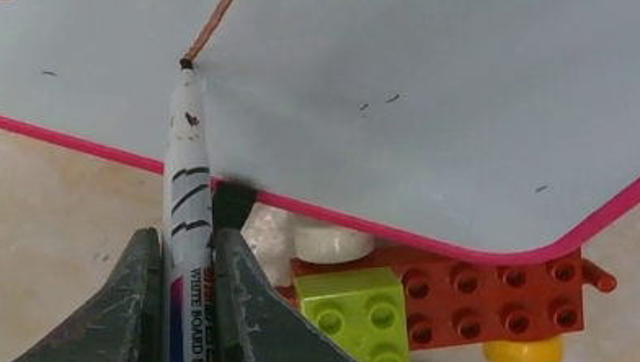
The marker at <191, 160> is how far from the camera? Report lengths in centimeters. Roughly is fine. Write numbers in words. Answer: fifteen centimetres
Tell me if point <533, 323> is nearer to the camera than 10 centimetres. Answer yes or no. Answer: no
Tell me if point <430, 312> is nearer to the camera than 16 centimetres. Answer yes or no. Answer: no
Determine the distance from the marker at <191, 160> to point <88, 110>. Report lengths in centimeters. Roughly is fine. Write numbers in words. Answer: seven centimetres
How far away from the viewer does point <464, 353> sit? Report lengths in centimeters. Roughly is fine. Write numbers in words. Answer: twenty-eight centimetres
